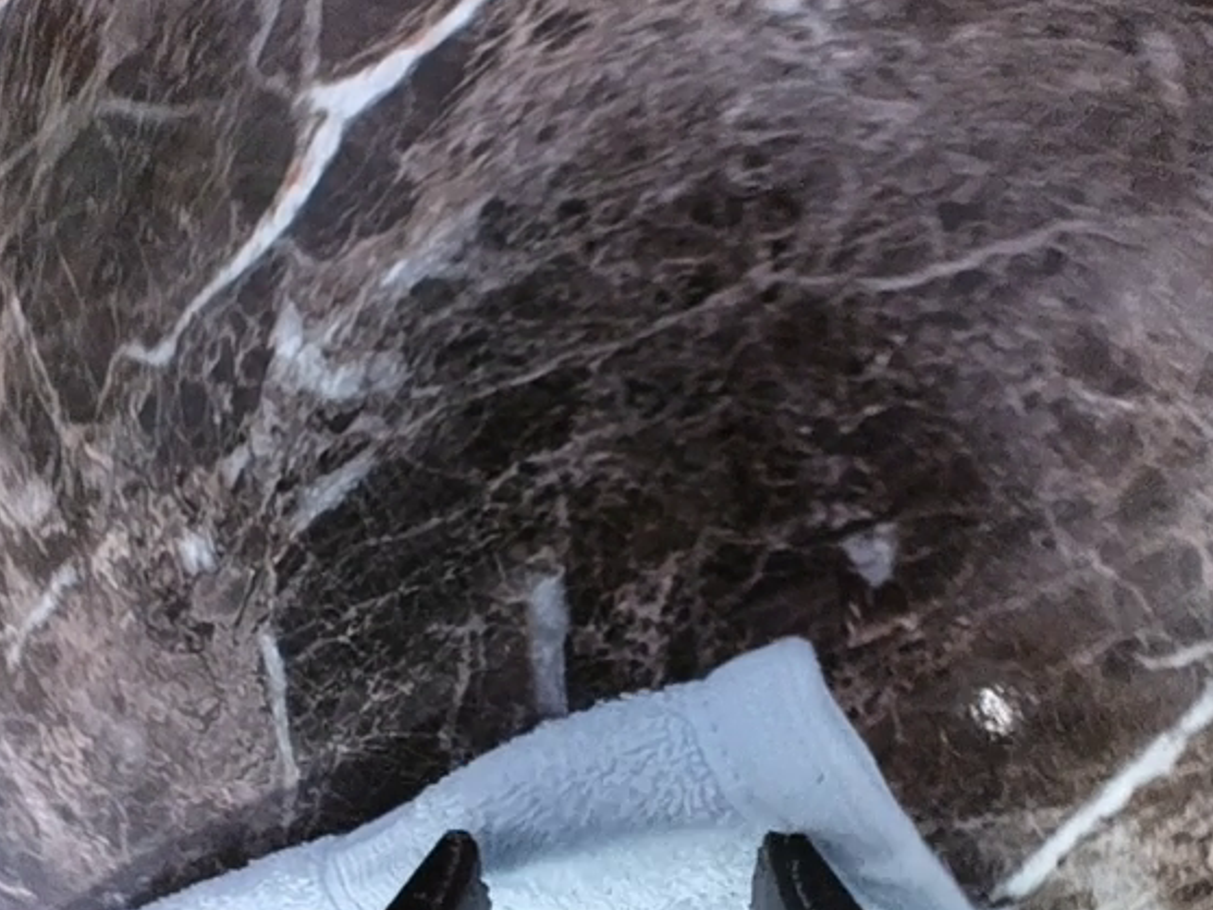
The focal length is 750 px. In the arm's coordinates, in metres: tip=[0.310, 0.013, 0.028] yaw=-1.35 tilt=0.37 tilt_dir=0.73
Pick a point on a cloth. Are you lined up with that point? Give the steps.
Cloth: at (621, 821)
Spot straight below the gripper: (631, 834)
Error right in the image ≈ -0.001 m
Error up in the image ≈ 0.002 m
Image right, in the arm's axes = (cos(yaw), sin(yaw)) = (cos(-1.35), sin(-1.35)) = (0.219, -0.976)
Image up, in the arm's axes = (-sin(yaw), cos(yaw)) = (0.976, 0.219)
Move = error right * image right + error up * image up = -0.001 * (0.219, -0.976) + 0.002 * (0.976, 0.219) = (0.002, 0.001) m
Target = tip + move = (0.310, 0.013) + (0.002, 0.001) = (0.312, 0.014) m
Length of the move = sqrt(0.002^2 + 0.001^2) = 0.002 m
Lined up (within 0.02 m)? 0.002 < 0.02, so yes
